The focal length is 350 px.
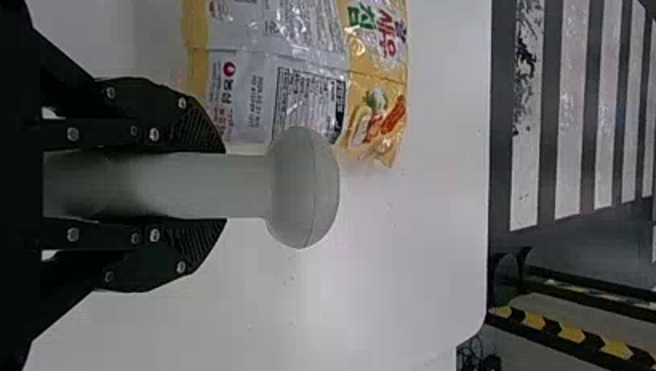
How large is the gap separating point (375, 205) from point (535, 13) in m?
2.57

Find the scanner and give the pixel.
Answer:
(304, 189)

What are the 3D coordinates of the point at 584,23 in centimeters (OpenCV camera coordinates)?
(214.5, -135.9, 283.1)

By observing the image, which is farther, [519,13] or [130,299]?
[519,13]

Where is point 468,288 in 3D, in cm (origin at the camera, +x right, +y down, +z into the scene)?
(22.1, 16.3, 54.5)

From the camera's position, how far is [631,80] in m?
3.76

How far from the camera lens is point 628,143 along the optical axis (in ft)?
12.45

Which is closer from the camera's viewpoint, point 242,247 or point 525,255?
point 242,247

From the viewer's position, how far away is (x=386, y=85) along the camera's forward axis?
32.0 centimetres

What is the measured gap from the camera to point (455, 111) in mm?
501

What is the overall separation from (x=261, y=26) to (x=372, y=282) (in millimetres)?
302

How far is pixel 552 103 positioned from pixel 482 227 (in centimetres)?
250.1

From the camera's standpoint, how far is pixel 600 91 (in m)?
3.16

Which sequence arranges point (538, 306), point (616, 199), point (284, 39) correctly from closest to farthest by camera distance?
point (284, 39) → point (538, 306) → point (616, 199)

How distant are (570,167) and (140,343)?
130.89 inches

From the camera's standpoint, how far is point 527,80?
2250 mm

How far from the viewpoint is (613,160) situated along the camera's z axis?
137.84 inches

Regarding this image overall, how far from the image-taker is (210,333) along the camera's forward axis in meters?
0.30
